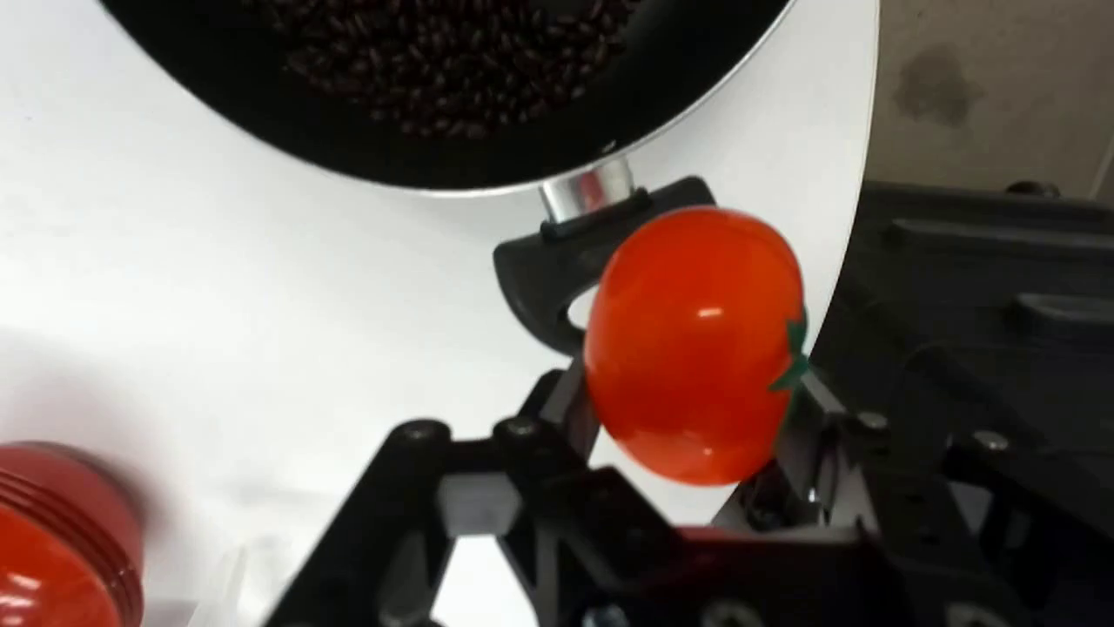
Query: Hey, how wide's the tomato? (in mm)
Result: 45 mm.
